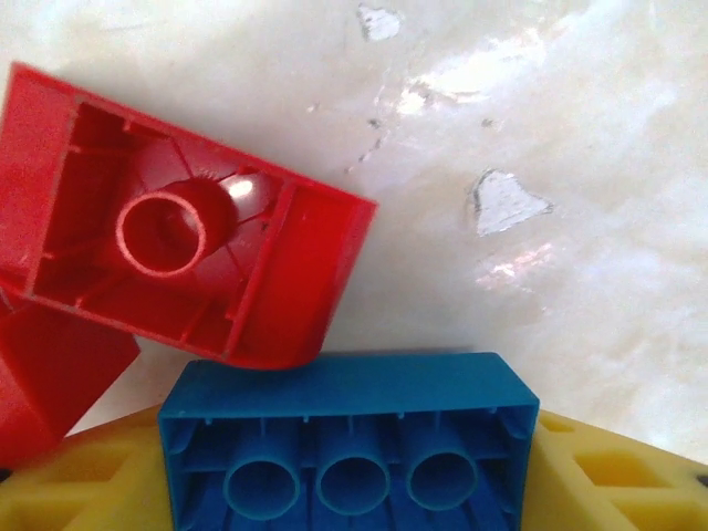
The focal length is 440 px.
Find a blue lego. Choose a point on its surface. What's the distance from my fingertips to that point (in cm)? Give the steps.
Where the fingertips would meet: at (350, 428), depth ≈ 9.4 cm
Blue lego: at (389, 441), depth ≈ 7.8 cm
Forward = object depth − fingertip depth = 7.8 − 9.4 = -1.6 cm
Right of the fingertips ≈ 0.7 cm
Down from the fingertips ≈ -0.3 cm
Total distance = √(forward² + right² + down²) = √((-1.6)² + 0.7² + (-0.3)²) = 1.8 cm
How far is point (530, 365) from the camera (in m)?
0.099
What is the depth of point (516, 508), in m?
0.065
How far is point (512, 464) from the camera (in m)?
0.067
